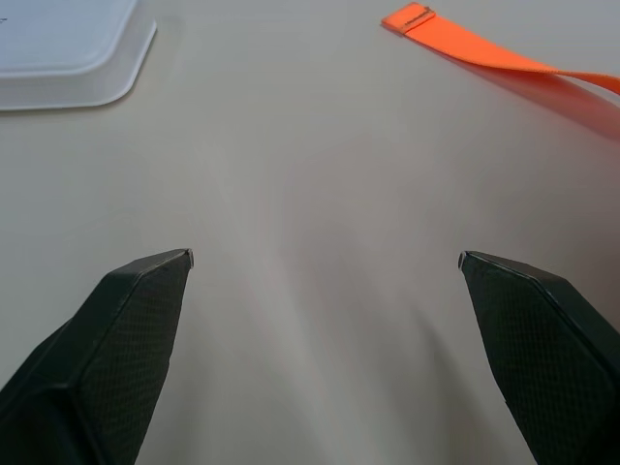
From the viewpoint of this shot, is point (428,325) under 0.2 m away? Yes.
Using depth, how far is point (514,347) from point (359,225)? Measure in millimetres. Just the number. 80
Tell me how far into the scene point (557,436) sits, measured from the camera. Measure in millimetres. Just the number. 63
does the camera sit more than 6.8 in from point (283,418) No.
